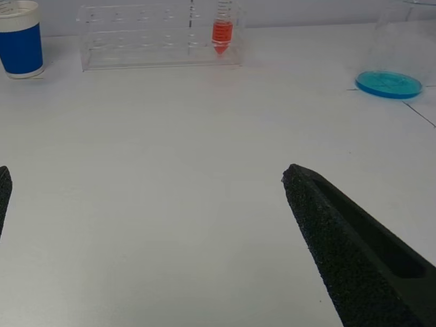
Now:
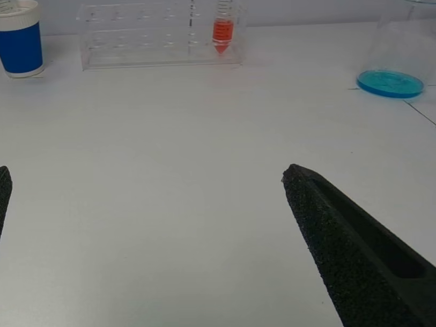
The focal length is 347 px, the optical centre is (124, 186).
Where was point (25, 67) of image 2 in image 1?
[25, 68]
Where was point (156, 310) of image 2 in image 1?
[155, 308]
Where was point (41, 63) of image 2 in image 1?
[41, 64]
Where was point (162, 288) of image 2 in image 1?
[161, 287]
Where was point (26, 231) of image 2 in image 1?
[26, 231]
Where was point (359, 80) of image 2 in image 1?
[358, 81]
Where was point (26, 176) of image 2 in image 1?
[26, 176]
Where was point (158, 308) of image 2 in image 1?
[157, 307]
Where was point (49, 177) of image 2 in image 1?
[49, 177]
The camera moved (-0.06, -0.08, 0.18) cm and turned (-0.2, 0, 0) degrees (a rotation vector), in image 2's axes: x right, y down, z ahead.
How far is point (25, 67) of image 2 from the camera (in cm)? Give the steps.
Match in image 1: (25, 68)
Lens distortion: small
Without the rotation = (25, 68) rotated by (0.2, 0, 0) degrees = (25, 67)
Disparity in x = 25 − 25 = 0 px, too small to triangulate
Depth ≈ 50.8 cm
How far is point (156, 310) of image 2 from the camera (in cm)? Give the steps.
Match in image 1: (155, 308)
Lens distortion: small
Without the rotation = (155, 308) rotated by (0.2, 0, 0) degrees = (155, 307)
Disparity in y = 307 − 310 = -3 px, too small to triangulate
Depth ≈ 22.4 cm
